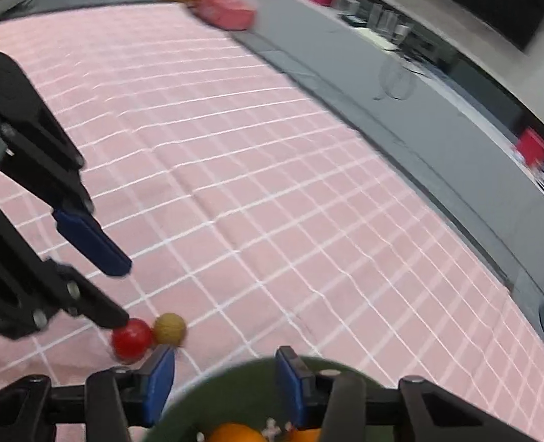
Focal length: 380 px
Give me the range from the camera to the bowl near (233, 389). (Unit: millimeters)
203 millimeters from the camera.
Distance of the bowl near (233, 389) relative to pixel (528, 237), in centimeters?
About 161.2 centimeters.
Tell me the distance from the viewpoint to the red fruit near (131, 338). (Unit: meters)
Depth: 0.240 meters.
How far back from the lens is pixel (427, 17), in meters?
Somewhere near 1.592 meters.
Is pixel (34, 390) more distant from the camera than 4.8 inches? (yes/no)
no
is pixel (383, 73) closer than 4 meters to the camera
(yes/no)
yes
